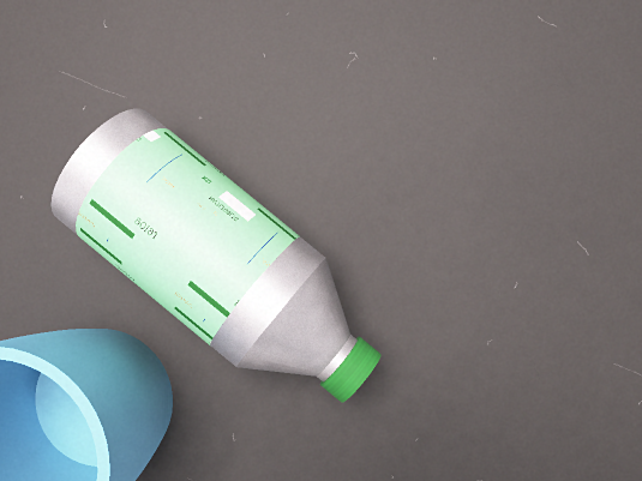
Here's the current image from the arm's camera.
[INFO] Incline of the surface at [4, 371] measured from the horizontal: 86°
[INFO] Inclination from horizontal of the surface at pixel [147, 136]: 52°
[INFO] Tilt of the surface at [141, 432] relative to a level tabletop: 88°
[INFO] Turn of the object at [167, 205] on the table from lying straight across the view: 39°
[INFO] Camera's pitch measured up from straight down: 3°
